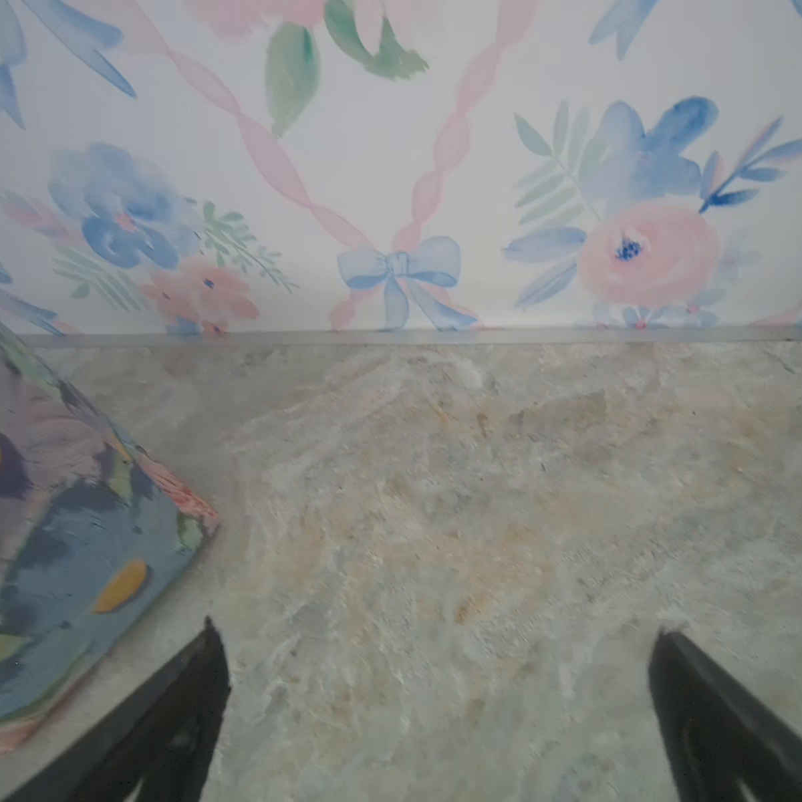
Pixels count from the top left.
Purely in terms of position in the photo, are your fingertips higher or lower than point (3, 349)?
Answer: lower
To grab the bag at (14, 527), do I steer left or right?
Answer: left
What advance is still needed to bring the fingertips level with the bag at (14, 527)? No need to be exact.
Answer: 0.11 meters
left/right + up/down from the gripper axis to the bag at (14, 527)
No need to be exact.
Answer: left: 0.20 meters; down: 0.06 meters
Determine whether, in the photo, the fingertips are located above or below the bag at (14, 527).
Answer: below
